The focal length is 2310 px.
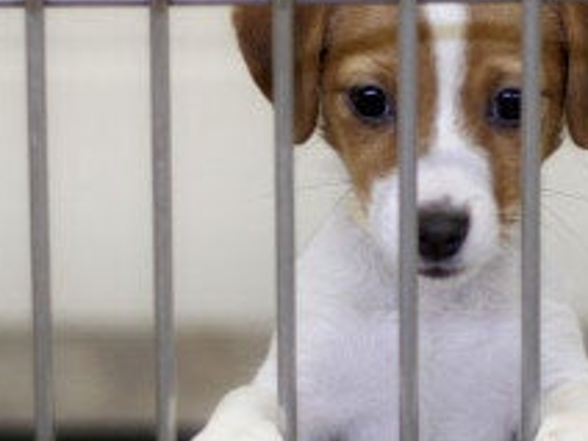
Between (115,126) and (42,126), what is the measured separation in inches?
92.9

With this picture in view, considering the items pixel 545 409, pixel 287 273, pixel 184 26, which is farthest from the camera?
pixel 184 26

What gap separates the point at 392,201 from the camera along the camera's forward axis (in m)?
1.58

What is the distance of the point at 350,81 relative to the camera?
64.0 inches

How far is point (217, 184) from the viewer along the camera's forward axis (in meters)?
3.48

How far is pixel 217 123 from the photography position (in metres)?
3.46

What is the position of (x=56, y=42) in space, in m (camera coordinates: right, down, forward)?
(-0.35, -0.27, 3.48)

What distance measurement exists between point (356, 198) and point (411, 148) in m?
0.45

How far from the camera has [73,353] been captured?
3533 millimetres

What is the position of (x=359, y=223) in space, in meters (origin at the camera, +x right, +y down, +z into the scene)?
(0.05, 0.00, 1.70)

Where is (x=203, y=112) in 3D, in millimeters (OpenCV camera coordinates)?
(-134, -161, 3456)

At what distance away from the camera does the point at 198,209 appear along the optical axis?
3492 mm

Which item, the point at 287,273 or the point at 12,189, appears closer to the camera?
the point at 287,273

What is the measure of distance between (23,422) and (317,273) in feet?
5.42

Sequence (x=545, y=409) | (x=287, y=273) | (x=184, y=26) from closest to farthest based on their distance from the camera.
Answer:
1. (x=287, y=273)
2. (x=545, y=409)
3. (x=184, y=26)

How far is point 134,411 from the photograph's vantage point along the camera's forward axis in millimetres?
3365

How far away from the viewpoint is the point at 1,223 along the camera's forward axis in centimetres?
357

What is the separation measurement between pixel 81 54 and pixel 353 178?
6.13 ft

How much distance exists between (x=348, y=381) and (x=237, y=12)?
0.28m

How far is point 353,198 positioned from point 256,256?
5.88 ft

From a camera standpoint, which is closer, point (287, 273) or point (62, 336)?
point (287, 273)

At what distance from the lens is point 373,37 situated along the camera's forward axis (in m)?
1.63
